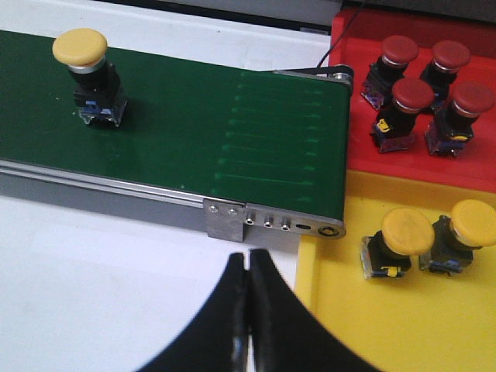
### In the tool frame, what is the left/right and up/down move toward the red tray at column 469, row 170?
The alignment correction needed for the red tray at column 469, row 170 in the gripper's own frame is 228 millimeters right and 64 millimeters down.

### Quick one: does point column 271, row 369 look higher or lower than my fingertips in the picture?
In the picture, point column 271, row 369 appears lower than the fingertips.

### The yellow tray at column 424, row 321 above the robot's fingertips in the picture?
No.

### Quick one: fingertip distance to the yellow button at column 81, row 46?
Estimated at 240 millimeters.

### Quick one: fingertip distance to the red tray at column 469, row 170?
Estimated at 369 millimeters.

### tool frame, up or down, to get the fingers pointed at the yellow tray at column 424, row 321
In the tool frame, pointing straight at the yellow tray at column 424, row 321 requires the gripper to move down.

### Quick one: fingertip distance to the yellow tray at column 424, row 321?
Estimated at 265 millimeters.

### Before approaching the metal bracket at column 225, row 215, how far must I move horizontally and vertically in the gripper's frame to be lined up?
The gripper should go 21 millimeters left and 68 millimeters down.

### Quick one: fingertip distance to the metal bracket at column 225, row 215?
Estimated at 198 millimeters.

